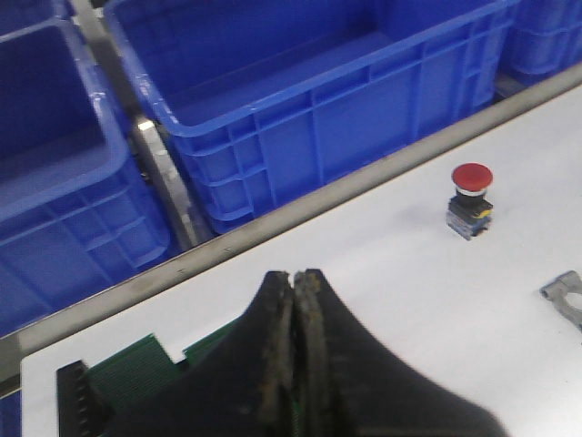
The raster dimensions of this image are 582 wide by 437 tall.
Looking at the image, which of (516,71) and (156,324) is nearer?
(156,324)

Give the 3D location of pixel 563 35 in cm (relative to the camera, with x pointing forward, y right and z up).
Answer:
(58.9, 35.6, 21.3)

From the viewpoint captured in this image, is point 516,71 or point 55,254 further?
point 516,71

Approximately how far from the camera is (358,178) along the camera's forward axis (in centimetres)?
55.7

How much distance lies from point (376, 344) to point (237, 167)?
0.39 metres

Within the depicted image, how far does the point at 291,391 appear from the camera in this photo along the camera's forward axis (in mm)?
91

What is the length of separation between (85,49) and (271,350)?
21.49 inches

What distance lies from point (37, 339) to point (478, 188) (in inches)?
18.85

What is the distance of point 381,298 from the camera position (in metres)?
0.45

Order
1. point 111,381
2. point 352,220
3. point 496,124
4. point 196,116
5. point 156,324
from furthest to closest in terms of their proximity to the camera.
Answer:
point 196,116 → point 496,124 → point 352,220 → point 156,324 → point 111,381

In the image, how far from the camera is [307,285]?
108 millimetres

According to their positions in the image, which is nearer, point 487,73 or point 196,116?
point 487,73

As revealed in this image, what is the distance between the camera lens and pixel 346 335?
82 millimetres

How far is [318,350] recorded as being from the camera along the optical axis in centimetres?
8.1

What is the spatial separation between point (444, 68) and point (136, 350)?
0.43 metres

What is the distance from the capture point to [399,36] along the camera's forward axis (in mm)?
722

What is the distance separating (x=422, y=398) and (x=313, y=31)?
2.474 ft

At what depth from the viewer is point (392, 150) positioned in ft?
1.88

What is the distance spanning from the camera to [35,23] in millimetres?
816

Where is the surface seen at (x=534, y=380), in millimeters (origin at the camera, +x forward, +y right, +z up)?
(367, 198, -148)

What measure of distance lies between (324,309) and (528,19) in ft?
2.03

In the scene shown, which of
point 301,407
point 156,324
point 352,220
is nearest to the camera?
point 301,407

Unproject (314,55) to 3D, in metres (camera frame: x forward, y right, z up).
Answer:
(0.737, 0.037, 0.234)
